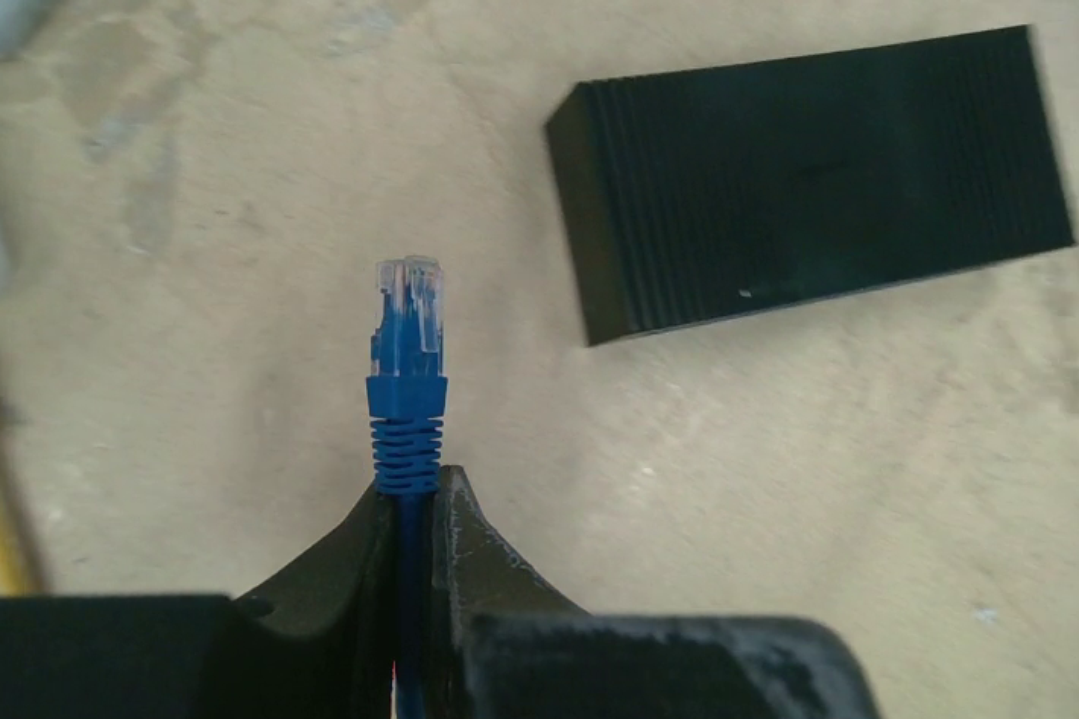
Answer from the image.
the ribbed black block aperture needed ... 6 cm
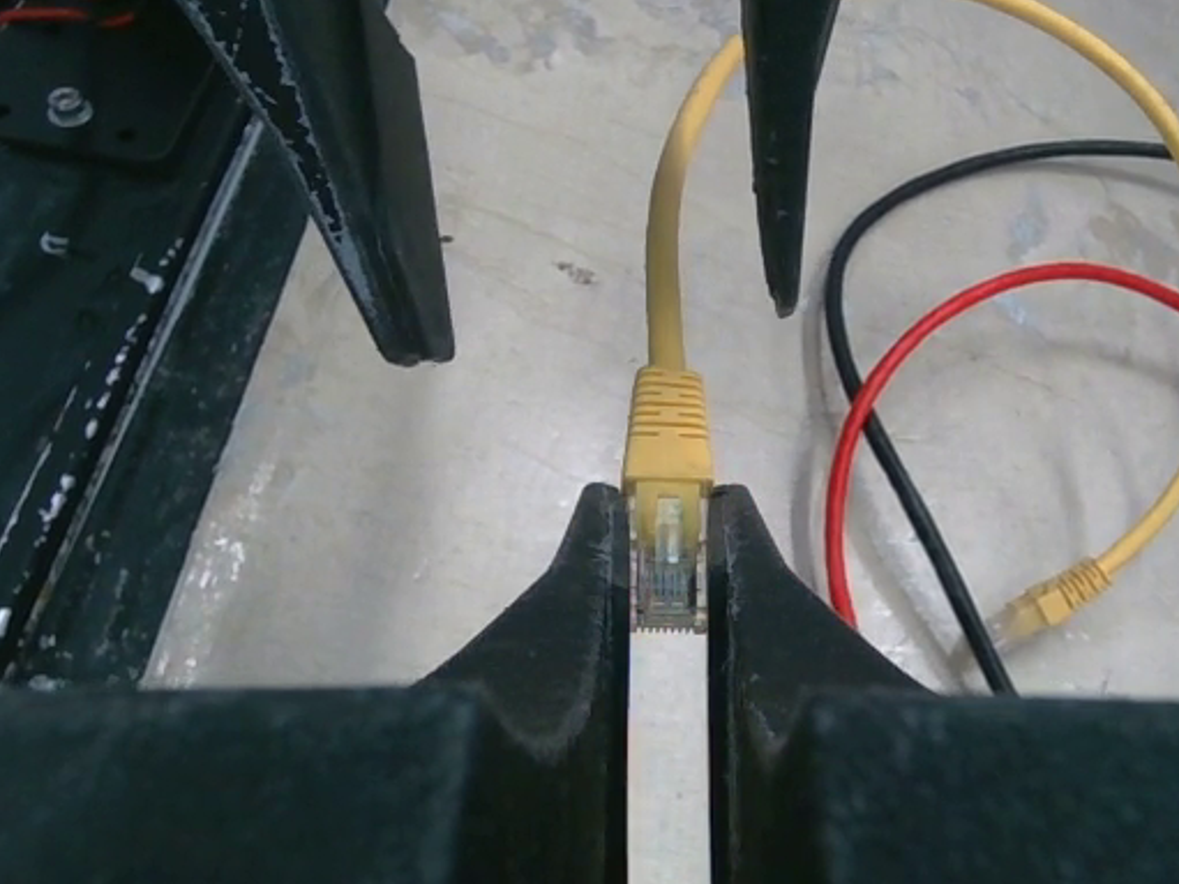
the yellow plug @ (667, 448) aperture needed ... 1 cm
